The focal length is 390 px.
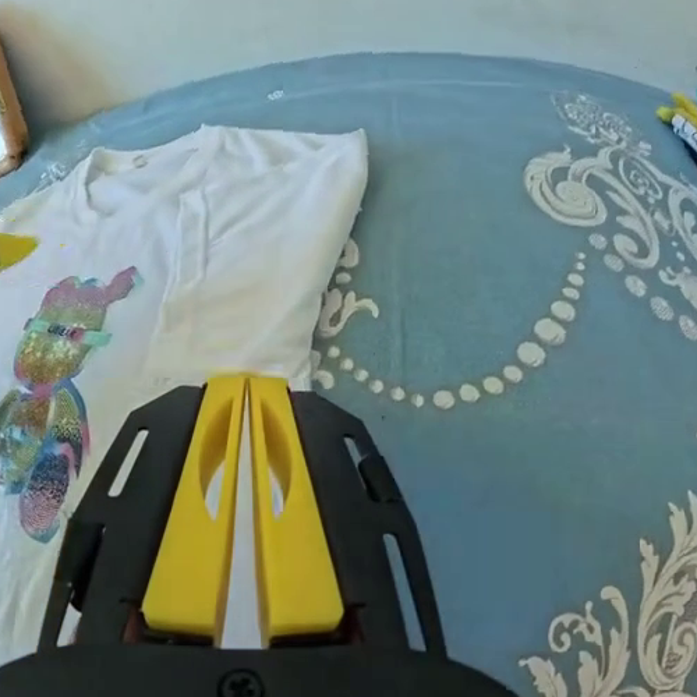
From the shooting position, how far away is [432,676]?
1.80 inches

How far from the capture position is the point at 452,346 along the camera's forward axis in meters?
0.250

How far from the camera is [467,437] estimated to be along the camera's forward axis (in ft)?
0.714

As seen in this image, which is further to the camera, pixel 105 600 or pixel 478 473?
pixel 478 473

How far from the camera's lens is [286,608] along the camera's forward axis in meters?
0.056

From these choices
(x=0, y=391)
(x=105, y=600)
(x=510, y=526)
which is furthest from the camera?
(x=0, y=391)

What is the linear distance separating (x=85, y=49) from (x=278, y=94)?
1.586ft

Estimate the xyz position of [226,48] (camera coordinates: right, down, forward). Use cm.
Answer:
(-17.6, -53.9, 56.6)

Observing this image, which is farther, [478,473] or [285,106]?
[285,106]

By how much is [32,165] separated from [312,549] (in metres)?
0.900

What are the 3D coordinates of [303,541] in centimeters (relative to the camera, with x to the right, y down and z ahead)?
(-0.7, 3.6, 6.9)

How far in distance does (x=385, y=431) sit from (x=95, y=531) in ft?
0.588

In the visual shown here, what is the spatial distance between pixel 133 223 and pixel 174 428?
0.367 m

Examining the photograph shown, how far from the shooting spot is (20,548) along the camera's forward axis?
0.184 metres

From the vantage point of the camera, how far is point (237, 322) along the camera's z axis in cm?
27.5

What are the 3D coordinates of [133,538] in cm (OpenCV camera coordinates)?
(-3.8, 3.5, 5.9)

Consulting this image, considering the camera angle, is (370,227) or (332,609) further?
(370,227)

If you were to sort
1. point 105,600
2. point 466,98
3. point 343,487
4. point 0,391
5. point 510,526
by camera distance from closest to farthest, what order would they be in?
1. point 105,600
2. point 343,487
3. point 510,526
4. point 0,391
5. point 466,98

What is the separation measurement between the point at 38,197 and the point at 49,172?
8.8 centimetres

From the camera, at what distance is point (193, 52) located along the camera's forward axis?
1.883 ft

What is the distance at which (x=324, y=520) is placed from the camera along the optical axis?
7.4cm

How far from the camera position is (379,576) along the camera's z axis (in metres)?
0.065

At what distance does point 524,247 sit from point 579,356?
0.096 meters
